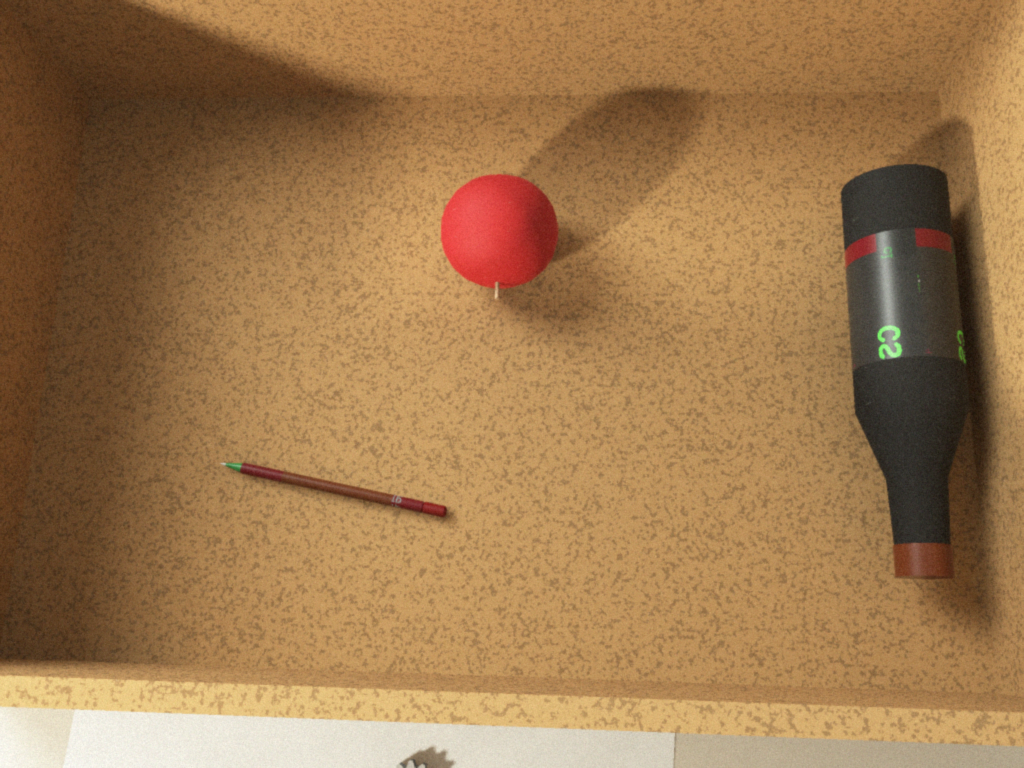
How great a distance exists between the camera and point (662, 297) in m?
0.591

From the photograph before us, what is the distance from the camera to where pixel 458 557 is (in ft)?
1.828

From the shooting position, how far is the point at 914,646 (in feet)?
1.730

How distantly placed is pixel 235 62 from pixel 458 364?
0.245 meters

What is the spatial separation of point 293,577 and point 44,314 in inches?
9.34

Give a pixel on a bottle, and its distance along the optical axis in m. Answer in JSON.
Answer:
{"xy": [907, 351], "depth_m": 0.512}

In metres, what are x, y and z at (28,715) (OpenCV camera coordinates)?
(-0.284, 0.195, 0.553)

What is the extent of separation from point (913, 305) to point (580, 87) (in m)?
0.257

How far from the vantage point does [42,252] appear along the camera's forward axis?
60.0 centimetres

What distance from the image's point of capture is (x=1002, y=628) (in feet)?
1.685

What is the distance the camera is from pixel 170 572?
0.566 m

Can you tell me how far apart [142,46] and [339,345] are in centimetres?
22.6

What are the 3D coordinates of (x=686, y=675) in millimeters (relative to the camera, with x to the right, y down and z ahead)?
(99, 165, 531)

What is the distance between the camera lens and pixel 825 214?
1.963ft

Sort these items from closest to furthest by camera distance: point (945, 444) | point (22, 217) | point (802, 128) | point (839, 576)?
1. point (945, 444)
2. point (839, 576)
3. point (22, 217)
4. point (802, 128)

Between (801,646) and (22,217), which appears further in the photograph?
(22,217)

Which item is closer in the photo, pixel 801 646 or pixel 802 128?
pixel 801 646

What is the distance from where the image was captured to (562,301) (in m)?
0.595
